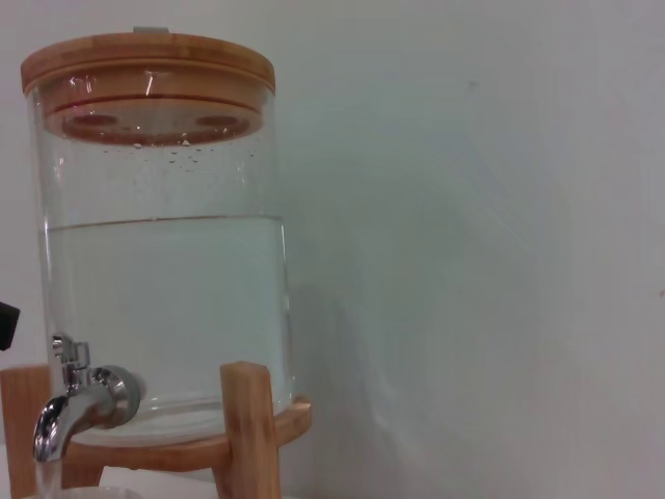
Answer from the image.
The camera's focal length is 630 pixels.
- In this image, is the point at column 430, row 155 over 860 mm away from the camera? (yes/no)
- no
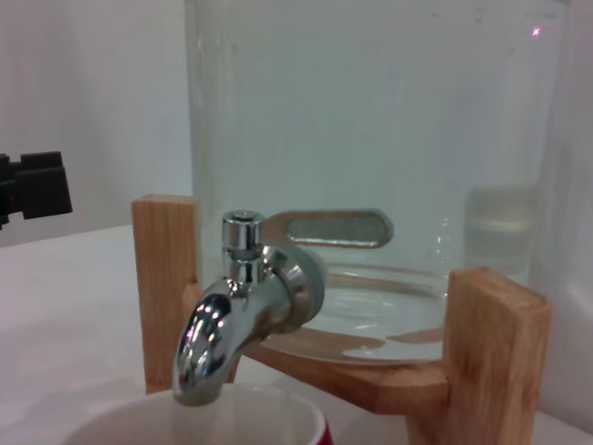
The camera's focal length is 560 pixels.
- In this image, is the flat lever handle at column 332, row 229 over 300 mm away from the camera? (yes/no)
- no
